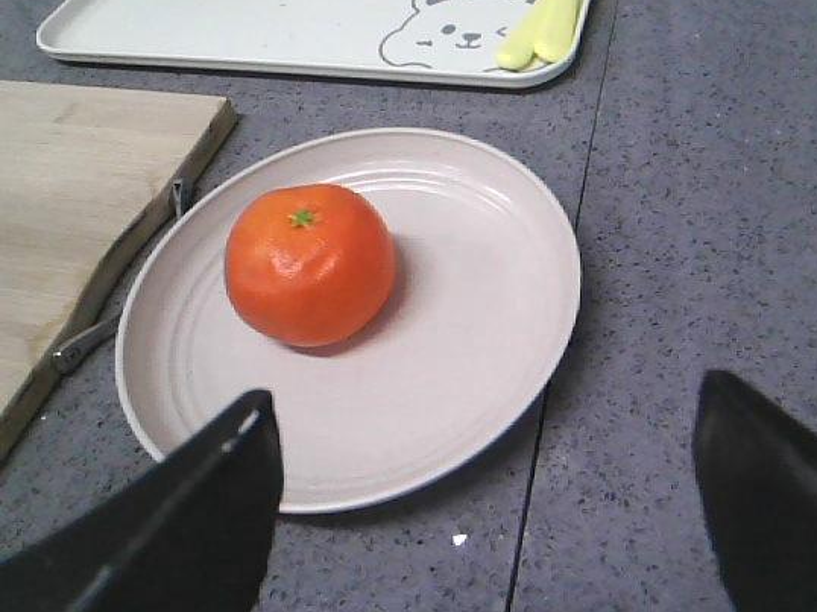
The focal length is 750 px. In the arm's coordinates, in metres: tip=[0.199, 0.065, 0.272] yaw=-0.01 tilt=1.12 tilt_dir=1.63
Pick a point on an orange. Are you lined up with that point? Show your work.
Orange: pixel (309, 268)
Spot straight below the gripper: below the picture
Error right in the picture ≈ -0.089 m
Error up in the picture ≈ 0.136 m
Picture right, in the arm's axes = (cos(yaw), sin(yaw)) = (cos(-0.01), sin(-0.01)) = (1.000, -0.010)
Picture up, in the arm's axes = (-sin(yaw), cos(yaw)) = (0.010, 1.000)
Move = error right * picture right + error up * picture up = -0.089 * (1.000, -0.010) + 0.136 * (0.010, 1.000) = (-0.088, 0.137) m
New position = tip + move = (0.199, 0.065) + (-0.088, 0.137) = (0.111, 0.202) m
Distance to move = sqrt((-0.088)^2 + 0.137^2) = 0.163 m
Lined up (within 0.02 m)? 0.163 >= 0.02, so no
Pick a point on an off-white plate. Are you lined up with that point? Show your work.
Off-white plate: pixel (386, 409)
Spot straight below the gripper: below the picture
Error right in the picture ≈ -0.069 m
Error up in the picture ≈ 0.099 m
Picture right, in the arm's axes = (cos(yaw), sin(yaw)) = (cos(-0.01), sin(-0.01)) = (1.000, -0.010)
Picture up, in the arm's axes = (-sin(yaw), cos(yaw)) = (0.010, 1.000)
Move = error right * picture right + error up * picture up = -0.069 * (1.000, -0.010) + 0.099 * (0.010, 1.000) = (-0.068, 0.100) m
New position = tip + move = (0.199, 0.065) + (-0.068, 0.100) = (0.131, 0.165) m
Distance to move = sqrt((-0.068)^2 + 0.100^2) = 0.121 m
Lined up (within 0.02 m)? 0.121 >= 0.02, so no
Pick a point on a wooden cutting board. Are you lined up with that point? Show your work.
Wooden cutting board: pixel (93, 158)
Spot straight below the gripper: below the picture
Error right in the picture ≈ -0.241 m
Error up in the picture ≈ 0.260 m
Picture right, in the arm's axes = (cos(yaw), sin(yaw)) = (cos(-0.01), sin(-0.01)) = (1.000, -0.010)
Picture up, in the arm's axes = (-sin(yaw), cos(yaw)) = (0.010, 1.000)
Move = error right * picture right + error up * picture up = -0.241 * (1.000, -0.010) + 0.260 * (0.010, 1.000) = (-0.238, 0.262) m
New position = tip + move = (0.199, 0.065) + (-0.238, 0.262) = (-0.039, 0.327) m
Distance to move = sqrt((-0.238)^2 + 0.262^2) = 0.354 m
Lined up (within 0.02 m)? 0.354 >= 0.02, so no
